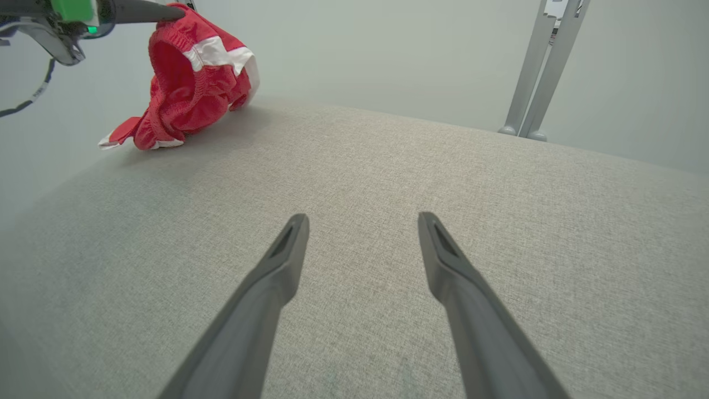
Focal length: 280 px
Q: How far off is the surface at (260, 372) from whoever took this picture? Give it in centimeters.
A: 6.4 centimeters
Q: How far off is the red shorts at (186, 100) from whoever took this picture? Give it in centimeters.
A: 37.4 centimeters
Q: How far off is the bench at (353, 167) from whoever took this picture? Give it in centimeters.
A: 33.4 centimeters
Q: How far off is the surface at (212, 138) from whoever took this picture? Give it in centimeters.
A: 42.1 centimeters
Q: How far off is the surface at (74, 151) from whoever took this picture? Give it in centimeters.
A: 65.0 centimeters
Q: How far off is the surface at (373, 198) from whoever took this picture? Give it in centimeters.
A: 29.0 centimeters
